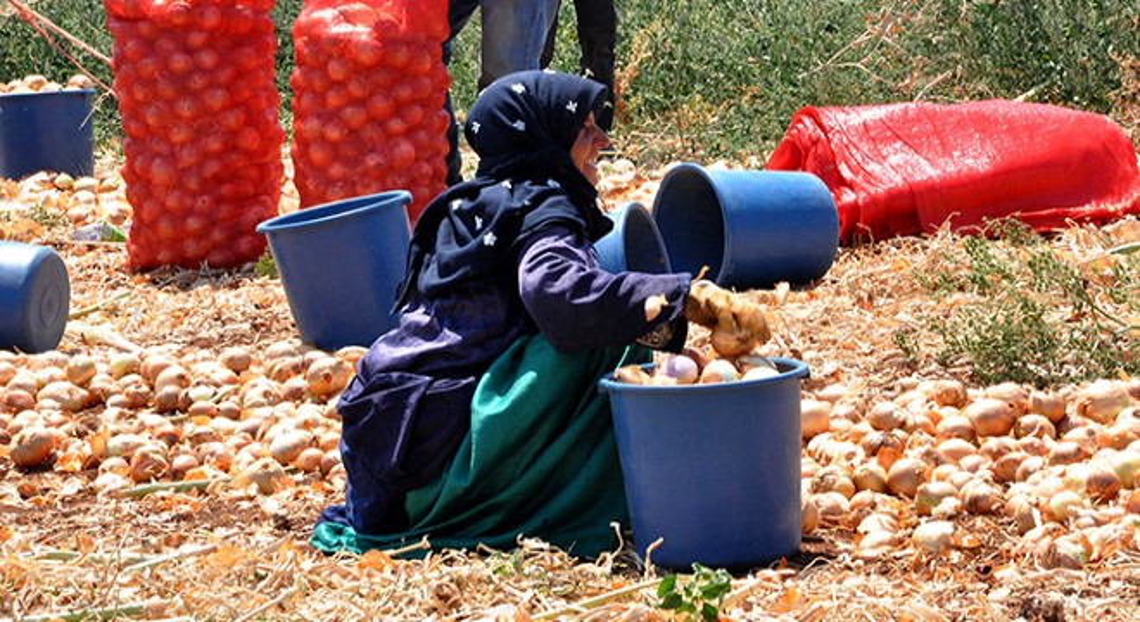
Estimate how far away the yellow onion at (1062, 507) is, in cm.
580.2
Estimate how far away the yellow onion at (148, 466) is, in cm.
724.5
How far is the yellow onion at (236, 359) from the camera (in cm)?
876.1
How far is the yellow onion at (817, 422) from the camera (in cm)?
702.3
